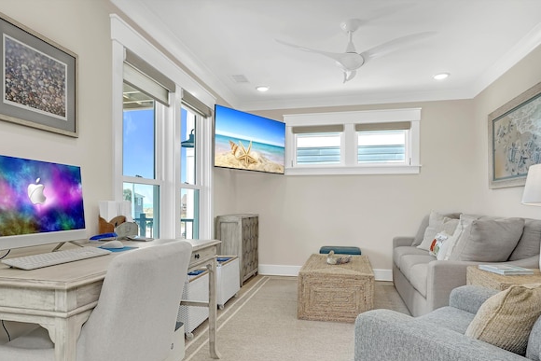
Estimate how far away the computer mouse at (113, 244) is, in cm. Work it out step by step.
Edges: (100, 246), (124, 246)
Real span ≈ 12.5 cm
Span in pixels = 124 - 100 = 24 px
Focal length ≈ 350 px
Distance from the camera = focal length * real span / span in pixels = 350 * 12.5 / 24 = 182.3 cm
